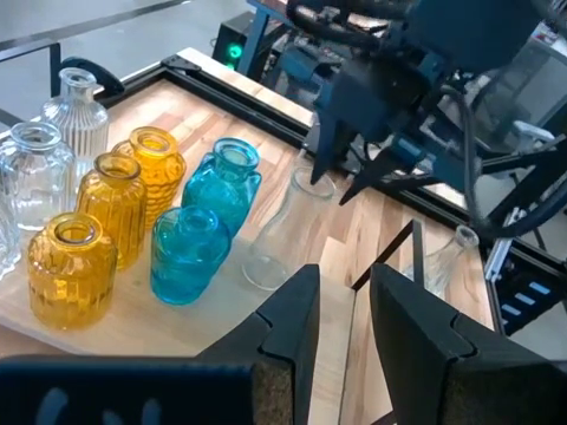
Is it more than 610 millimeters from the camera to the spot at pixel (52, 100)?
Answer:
no
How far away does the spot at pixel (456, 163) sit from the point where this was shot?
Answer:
~26.7 centimeters
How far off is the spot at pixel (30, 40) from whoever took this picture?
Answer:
~232.5 centimeters
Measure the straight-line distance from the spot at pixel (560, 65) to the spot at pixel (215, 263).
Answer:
~277.3 centimeters
